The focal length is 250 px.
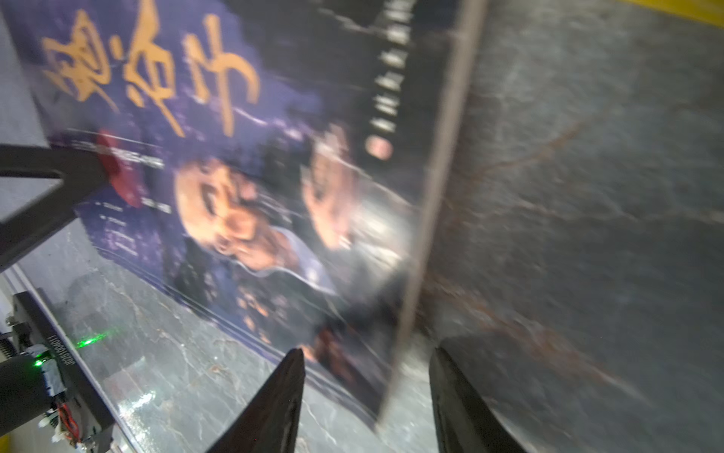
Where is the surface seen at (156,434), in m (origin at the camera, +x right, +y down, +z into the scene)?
(-0.174, 0.168, 0.212)

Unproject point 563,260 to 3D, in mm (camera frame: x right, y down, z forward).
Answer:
(59, 12, 76)

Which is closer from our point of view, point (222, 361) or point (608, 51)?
point (608, 51)

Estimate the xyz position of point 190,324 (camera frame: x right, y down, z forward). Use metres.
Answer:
(-0.114, 0.064, 0.165)

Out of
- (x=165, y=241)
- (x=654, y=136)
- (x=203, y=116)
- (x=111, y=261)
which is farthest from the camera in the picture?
(x=111, y=261)

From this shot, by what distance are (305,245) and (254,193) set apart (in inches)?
1.08

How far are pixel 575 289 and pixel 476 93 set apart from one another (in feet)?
0.204

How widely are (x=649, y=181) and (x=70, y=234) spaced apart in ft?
1.218

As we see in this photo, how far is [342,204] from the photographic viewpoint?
0.291 ft

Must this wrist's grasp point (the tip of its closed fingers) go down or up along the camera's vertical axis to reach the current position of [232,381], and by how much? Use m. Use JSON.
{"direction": "down", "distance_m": 0.043}

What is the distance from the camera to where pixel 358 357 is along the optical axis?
0.108 metres

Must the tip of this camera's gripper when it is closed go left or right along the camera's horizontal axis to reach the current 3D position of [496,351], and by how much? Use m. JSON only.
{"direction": "right", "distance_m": 0.046}

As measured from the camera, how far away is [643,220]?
67 millimetres

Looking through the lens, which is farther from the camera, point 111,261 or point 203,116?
point 111,261

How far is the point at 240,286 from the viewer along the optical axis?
0.124 metres

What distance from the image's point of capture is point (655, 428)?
72 millimetres

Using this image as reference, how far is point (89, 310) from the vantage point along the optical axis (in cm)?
23.3

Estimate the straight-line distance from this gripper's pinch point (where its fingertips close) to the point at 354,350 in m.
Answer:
0.015

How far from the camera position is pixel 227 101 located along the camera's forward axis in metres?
0.090

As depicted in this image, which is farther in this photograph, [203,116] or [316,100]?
[203,116]

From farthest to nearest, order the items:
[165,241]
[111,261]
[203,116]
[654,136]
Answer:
[111,261] > [165,241] > [203,116] > [654,136]

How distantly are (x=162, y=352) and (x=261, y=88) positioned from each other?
20.3 cm

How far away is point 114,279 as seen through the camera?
7.95 inches

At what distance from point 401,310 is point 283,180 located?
6.4 centimetres

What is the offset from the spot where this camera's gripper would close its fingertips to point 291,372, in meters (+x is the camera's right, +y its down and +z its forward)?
(-0.022, -0.006, -0.016)

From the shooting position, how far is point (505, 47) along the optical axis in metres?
0.073

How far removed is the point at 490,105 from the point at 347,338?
0.096 meters
